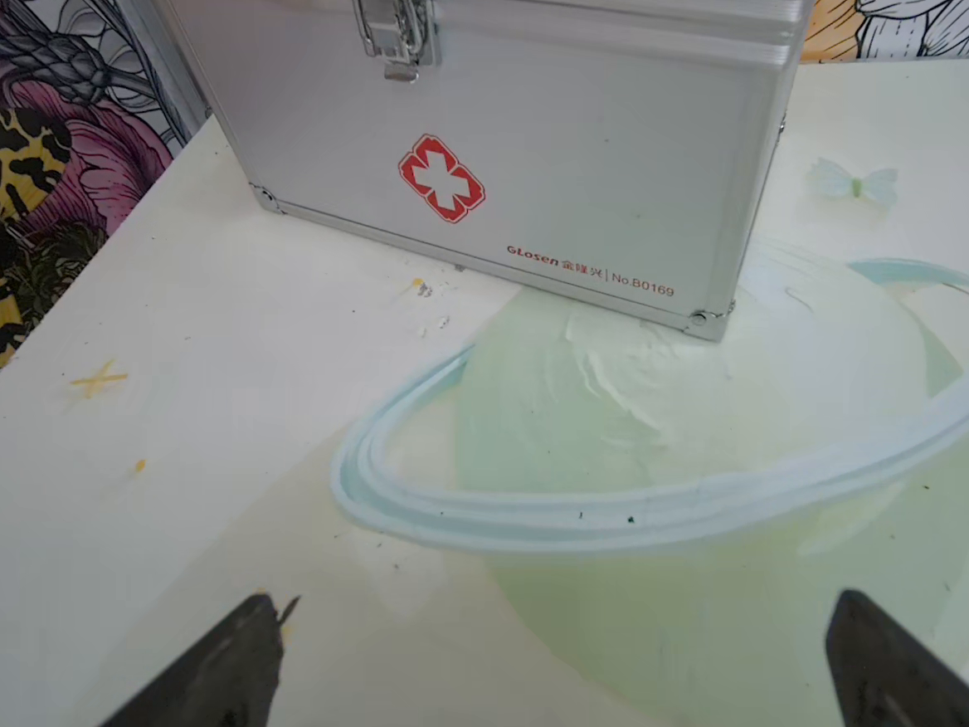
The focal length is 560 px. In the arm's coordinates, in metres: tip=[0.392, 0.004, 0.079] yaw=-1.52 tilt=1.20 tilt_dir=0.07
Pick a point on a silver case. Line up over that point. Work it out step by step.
Silver case: pixel (557, 131)
Spot straight below the gripper: (574, 710)
Gap right in the picture ≈ -0.001 m
Gap up in the picture ≈ 0.141 m
Picture right, in the arm's axes = (cos(yaw), sin(yaw)) = (cos(-1.52), sin(-1.52)) = (0.051, -0.999)
Picture up, in the arm's axes = (-sin(yaw), cos(yaw)) = (0.999, 0.051)
Move = gap right × picture right + gap up × picture up = -0.001 × (0.051, -0.999) + 0.141 × (0.999, 0.051) = (0.141, 0.008) m
Target = tip + move = (0.392, 0.004) + (0.141, 0.008) = (0.533, 0.012) m
Distance to move = √(0.141² + 0.008²) = 0.141 m
Lined up before the move (within 0.02 m)? 0.141 ≥ 0.02, so no
